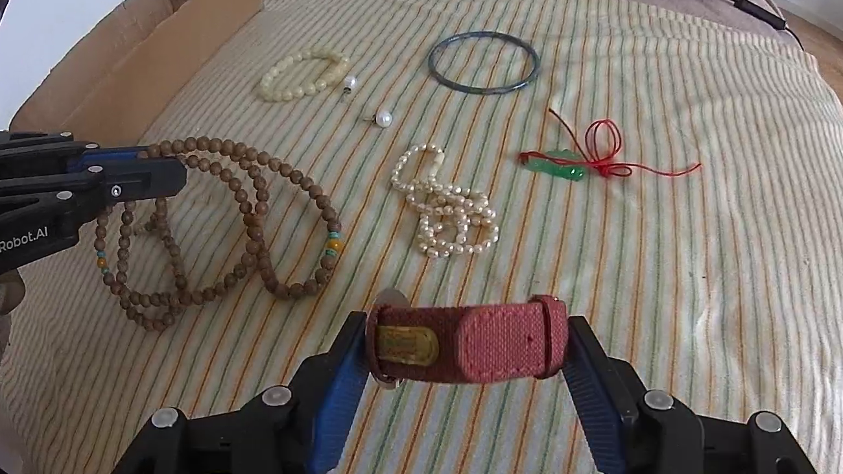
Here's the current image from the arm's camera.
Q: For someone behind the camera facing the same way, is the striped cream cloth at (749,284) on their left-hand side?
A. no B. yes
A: A.
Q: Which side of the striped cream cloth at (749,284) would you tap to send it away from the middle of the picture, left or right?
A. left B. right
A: A.
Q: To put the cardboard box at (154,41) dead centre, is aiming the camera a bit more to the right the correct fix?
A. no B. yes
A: A.
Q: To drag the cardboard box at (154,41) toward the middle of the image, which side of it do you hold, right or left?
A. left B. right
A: B.
